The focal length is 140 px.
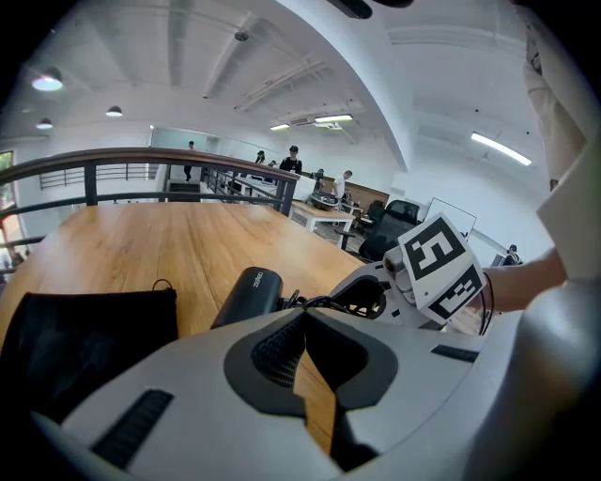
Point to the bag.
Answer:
[88, 343]

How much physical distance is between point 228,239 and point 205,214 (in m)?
0.217

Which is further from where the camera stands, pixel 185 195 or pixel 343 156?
pixel 343 156

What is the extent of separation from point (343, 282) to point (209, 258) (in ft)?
0.923

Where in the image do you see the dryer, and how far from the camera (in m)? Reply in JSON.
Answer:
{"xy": [251, 293], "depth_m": 0.152}

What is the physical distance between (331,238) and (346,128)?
11.504ft

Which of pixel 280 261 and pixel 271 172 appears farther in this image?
pixel 271 172

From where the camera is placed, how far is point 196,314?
16.7 centimetres

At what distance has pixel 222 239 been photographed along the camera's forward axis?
37.3 centimetres

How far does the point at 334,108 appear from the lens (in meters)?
3.014

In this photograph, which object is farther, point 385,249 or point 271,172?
point 385,249

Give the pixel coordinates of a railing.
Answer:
(141, 165)

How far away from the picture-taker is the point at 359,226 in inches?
159.82

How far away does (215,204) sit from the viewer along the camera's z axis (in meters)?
0.628

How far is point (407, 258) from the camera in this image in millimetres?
127

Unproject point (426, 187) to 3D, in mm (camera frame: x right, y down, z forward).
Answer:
(3121, -1285, 2735)

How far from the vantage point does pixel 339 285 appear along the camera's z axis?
213mm

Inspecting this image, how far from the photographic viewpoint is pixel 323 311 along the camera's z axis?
9.7cm

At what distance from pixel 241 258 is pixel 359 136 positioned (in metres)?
5.263

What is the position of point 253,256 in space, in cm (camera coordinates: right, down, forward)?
(-12.1, 4.5, 34.4)
